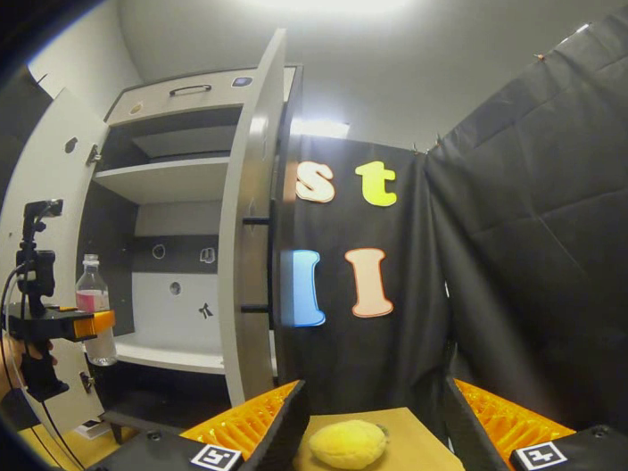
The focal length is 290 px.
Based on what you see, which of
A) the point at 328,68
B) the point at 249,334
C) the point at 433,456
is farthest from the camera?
the point at 328,68

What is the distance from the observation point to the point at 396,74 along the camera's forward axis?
183.0cm

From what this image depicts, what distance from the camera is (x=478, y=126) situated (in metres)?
0.945

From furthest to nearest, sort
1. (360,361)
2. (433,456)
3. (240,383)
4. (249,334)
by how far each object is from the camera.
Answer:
(360,361), (433,456), (249,334), (240,383)

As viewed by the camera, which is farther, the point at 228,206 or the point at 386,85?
the point at 386,85

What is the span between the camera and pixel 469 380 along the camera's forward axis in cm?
80.9

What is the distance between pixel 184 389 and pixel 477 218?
1.219 meters

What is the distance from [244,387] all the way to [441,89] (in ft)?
7.987

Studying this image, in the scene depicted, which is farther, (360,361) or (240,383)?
(360,361)

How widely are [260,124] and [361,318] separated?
913 mm

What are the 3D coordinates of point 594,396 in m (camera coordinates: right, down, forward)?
(0.673, 0.446, 0.322)

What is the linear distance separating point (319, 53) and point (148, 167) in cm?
188.8

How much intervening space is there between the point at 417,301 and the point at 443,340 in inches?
8.69

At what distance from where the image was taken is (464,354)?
0.897m

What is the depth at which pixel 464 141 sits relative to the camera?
1.045m

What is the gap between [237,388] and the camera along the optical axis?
0.799 feet

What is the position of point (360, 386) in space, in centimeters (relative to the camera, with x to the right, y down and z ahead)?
(15.8, 66.4, 95.0)

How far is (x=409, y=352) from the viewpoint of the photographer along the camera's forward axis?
99.7cm

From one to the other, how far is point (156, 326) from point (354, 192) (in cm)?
101.5

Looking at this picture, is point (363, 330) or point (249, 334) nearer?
point (249, 334)

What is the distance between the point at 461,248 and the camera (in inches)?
39.95

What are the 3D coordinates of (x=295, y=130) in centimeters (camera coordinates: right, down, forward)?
(-5.5, -29.4, 66.5)

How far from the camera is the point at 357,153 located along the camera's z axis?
1370mm
